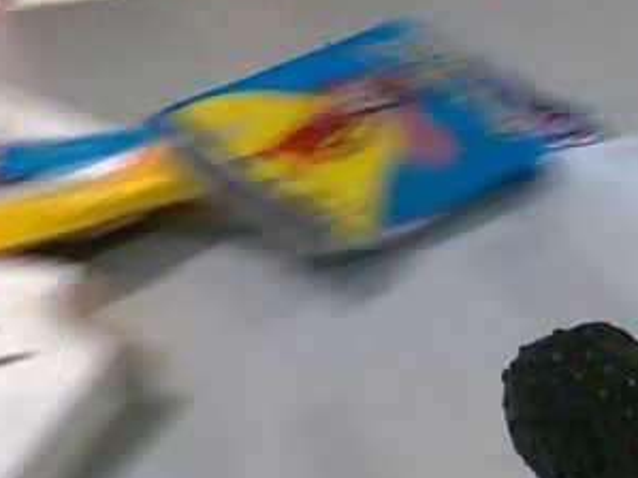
### does the wrappers at (365, 146) exceed 12 cm in distance from the camera
Write 1 for yes and 0 for no.
1

### How far is point (109, 327) from me, looking through this camera?
29.1 cm.

### Tell me how far into the scene point (193, 242) sits, measured from the camera.
33.7 cm.

### Which is closer: point (566, 372), point (304, 205)?
Point (566, 372).

